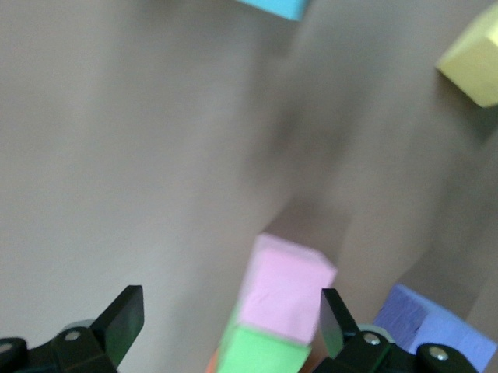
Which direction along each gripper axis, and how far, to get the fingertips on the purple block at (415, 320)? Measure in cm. Right by 14.2 cm, down by 4.9 cm, forward by 7.1 cm.
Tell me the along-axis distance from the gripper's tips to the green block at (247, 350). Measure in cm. 4.8 cm.
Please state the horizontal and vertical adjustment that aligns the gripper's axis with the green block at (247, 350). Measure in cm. Right by 0.8 cm, down by 5.8 cm.
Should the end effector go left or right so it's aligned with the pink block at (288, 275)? Right.
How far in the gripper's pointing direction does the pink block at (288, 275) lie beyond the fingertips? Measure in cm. 5.9 cm.
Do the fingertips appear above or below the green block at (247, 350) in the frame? Above.
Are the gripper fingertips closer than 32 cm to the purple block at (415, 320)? Yes.
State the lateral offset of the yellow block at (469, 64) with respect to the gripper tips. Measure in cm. Right by 19.0 cm.
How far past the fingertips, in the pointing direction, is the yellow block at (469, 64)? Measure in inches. 3.8 in.
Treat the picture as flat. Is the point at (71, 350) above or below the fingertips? Below.
